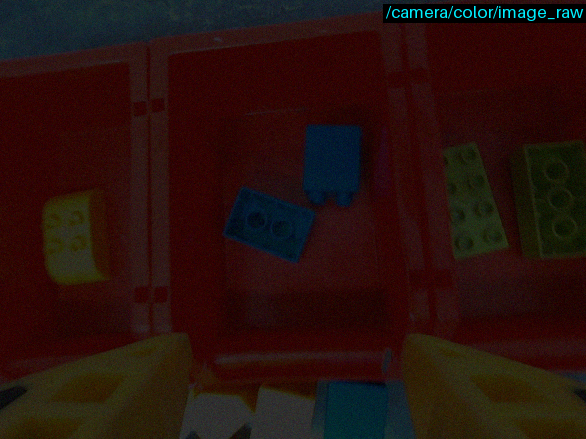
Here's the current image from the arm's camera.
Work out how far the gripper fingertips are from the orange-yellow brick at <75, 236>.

19.7 centimeters.

